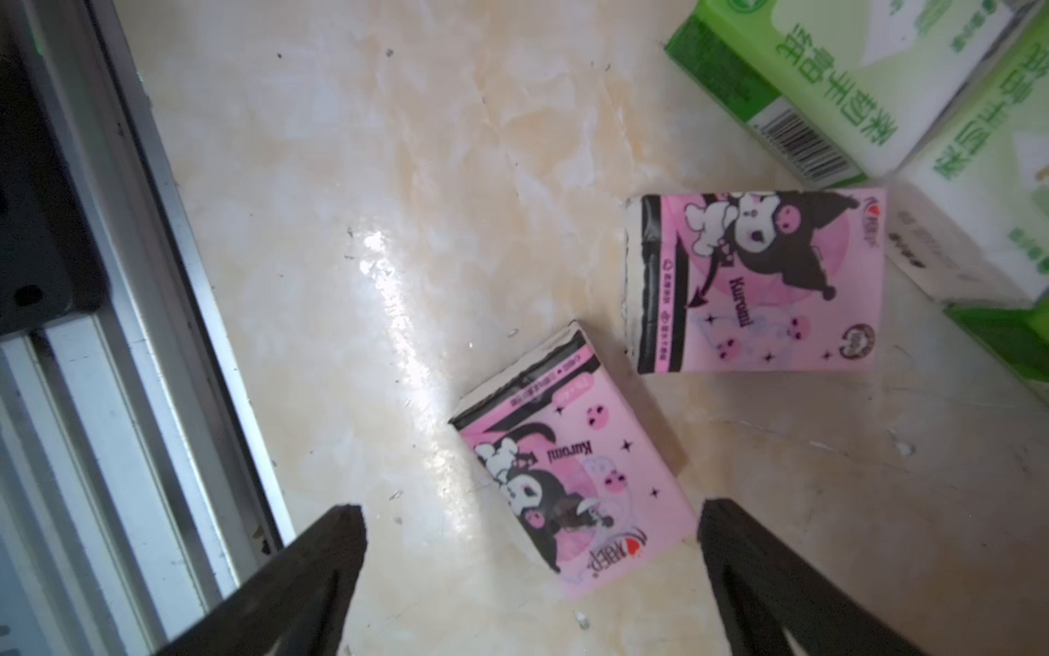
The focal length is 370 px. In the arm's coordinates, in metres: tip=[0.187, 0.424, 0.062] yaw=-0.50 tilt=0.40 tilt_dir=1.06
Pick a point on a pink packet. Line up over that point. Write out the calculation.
Pink packet: at (548, 425)
Spot straight below the gripper: (525, 481)
Offset right in the image ≈ 0.007 m
Offset up in the image ≈ 0.019 m
Image right, in the arm's axes = (cos(yaw), sin(yaw)) = (cos(-0.50), sin(-0.50)) = (0.878, -0.479)
Image up, in the arm's axes = (-sin(yaw), cos(yaw)) = (0.479, 0.878)
Move = offset right * image right + offset up * image up = 0.007 * (0.878, -0.479) + 0.019 * (0.479, 0.878) = (0.015, 0.013) m
Goal = tip + move = (0.187, 0.424) + (0.015, 0.013) = (0.202, 0.437) m
Length of the move = sqrt(0.015^2 + 0.013^2) = 0.01985 m
Already lined up (within 0.02 m)? 0.01985 < 0.02, so yes
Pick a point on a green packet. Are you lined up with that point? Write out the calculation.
Green packet: at (839, 78)
Spot straight below the gripper: (525, 481)
Offset right in the image ≈ 0.089 m
Offset up in the image ≈ 0.116 m
Image right, in the arm's axes = (cos(yaw), sin(yaw)) = (cos(-0.50), sin(-0.50)) = (0.878, -0.479)
Image up, in the arm's axes = (-sin(yaw), cos(yaw)) = (0.479, 0.878)
Move = offset right * image right + offset up * image up = 0.089 * (0.878, -0.479) + 0.116 * (0.479, 0.878) = (0.134, 0.059) m
Goal = tip + move = (0.187, 0.424) + (0.134, 0.059) = (0.321, 0.483) m
Length of the move = sqrt(0.134^2 + 0.059^2) = 0.146 m
Lined up (within 0.02 m)? 0.146 >= 0.02, so no
